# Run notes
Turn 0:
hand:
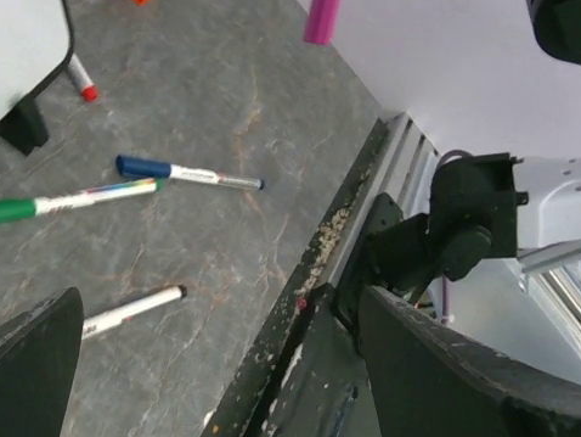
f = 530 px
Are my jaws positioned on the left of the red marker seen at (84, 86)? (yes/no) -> No
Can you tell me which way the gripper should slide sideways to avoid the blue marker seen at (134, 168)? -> Right
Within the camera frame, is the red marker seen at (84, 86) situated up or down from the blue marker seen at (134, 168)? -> Up
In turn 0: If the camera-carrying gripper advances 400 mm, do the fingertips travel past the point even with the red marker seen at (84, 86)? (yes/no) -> Yes
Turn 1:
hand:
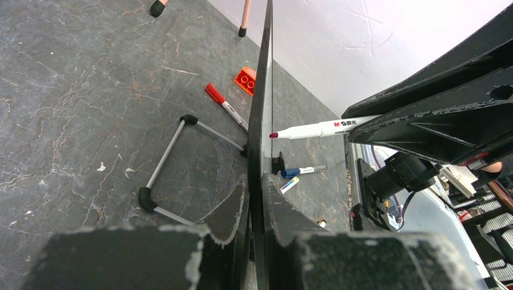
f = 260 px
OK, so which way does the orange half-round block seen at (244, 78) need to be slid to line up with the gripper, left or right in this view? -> Right
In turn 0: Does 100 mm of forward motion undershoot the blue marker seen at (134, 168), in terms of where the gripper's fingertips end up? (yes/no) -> Yes
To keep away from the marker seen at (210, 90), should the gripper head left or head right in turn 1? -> Right
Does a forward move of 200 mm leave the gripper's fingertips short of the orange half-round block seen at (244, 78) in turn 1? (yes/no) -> Yes
